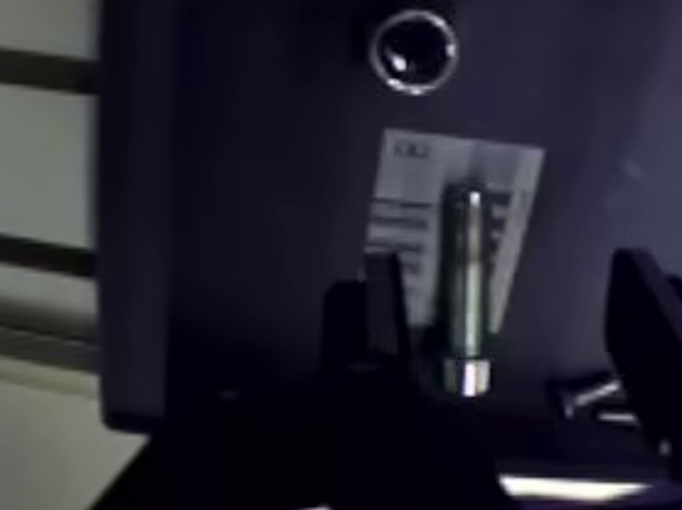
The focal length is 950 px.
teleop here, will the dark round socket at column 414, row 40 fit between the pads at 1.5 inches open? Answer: Yes.
